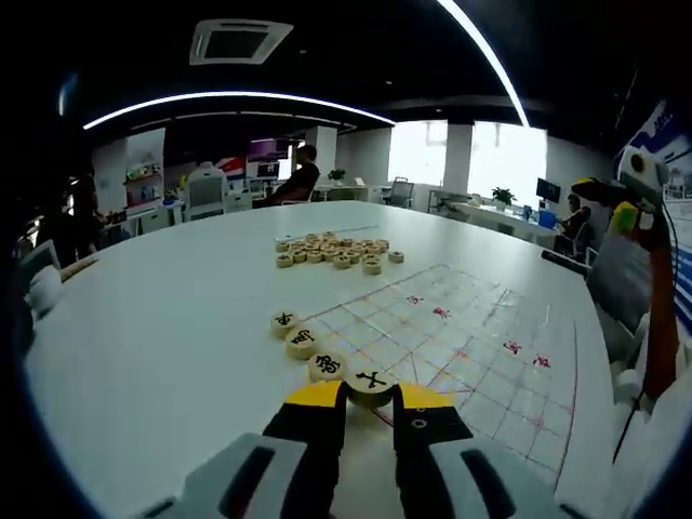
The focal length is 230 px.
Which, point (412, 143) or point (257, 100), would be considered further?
point (412, 143)

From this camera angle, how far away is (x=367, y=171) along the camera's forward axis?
590.5 centimetres

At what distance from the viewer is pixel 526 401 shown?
0.121 metres

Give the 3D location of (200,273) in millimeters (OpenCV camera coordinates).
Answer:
(-250, -10, 292)

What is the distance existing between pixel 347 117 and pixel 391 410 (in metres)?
6.414

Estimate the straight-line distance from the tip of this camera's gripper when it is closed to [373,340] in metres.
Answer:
0.068

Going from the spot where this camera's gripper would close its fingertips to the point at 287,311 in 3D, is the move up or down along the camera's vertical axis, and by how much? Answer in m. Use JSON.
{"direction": "up", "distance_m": 0.021}

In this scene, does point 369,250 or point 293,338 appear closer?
point 293,338

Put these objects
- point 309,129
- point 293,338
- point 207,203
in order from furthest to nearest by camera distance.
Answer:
point 309,129
point 207,203
point 293,338

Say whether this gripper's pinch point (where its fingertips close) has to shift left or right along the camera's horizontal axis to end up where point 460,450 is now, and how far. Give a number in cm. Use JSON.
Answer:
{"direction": "right", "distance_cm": 3.3}

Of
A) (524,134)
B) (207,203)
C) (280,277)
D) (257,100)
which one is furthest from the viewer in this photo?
(257,100)

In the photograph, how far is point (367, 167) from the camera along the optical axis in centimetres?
586.9

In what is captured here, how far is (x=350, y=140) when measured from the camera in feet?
19.684

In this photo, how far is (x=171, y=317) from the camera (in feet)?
0.610

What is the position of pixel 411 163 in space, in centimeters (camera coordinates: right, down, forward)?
(120.8, -280.4, 495.7)

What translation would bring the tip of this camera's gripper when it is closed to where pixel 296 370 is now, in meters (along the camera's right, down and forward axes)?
(-0.045, 0.016, 0.029)

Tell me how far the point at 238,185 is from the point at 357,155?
11.360ft

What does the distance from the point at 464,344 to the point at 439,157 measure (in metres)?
5.358

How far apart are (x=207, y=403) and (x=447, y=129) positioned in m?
5.652

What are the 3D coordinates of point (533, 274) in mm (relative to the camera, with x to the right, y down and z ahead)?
(352, -12, 373)

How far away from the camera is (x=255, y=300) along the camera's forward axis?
0.238 meters

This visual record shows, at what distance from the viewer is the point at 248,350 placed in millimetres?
165

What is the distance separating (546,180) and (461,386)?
15.267 ft

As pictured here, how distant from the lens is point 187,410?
0.100 meters

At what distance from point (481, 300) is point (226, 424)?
0.964 ft

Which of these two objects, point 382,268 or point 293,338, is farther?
point 382,268

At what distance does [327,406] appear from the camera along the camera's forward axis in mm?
81
